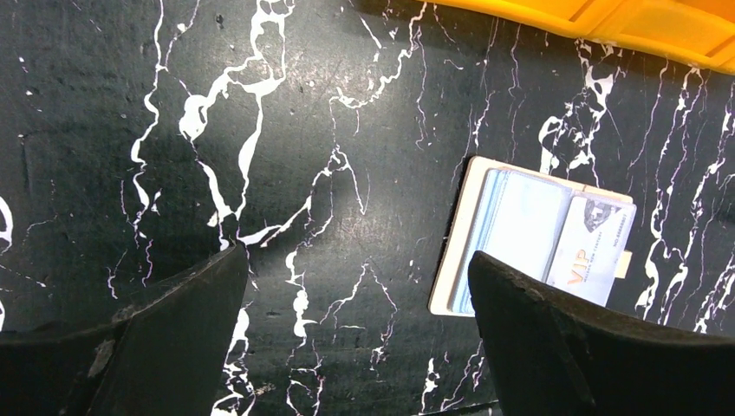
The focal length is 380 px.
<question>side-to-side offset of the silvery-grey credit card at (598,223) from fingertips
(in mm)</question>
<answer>Should be 173 mm right.</answer>
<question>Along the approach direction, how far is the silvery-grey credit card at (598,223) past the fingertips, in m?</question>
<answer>0.082 m ahead.</answer>
